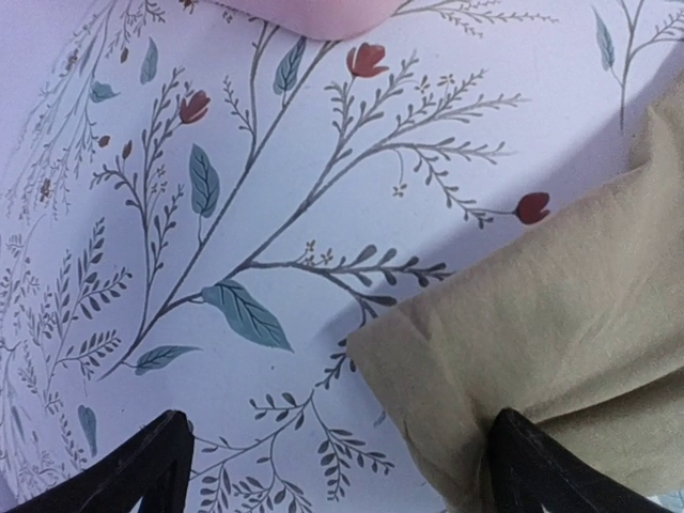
Query: How far is the spot at 622,452 to the spot at 509,44?
A: 138 mm
B: 87 mm
Result: A
Query: What depth would a depth sensor at the camera report for the spot at 384,375?
A: 100 mm
B: 202 mm
Result: A
Query: how far away is the spot at 193,136 from the camera in this shot
A: 49 mm
B: 227 mm
C: 81 mm
D: 136 mm
Result: D
Query: How far off is the spot at 238,286 from whoever took this picture?
A: 264 mm
B: 125 mm
C: 59 mm
D: 558 mm
Result: B
Query: Which is nearer to us in this shot, the spot at 622,452 or the spot at 351,501?
A: the spot at 351,501
B: the spot at 622,452
Result: B
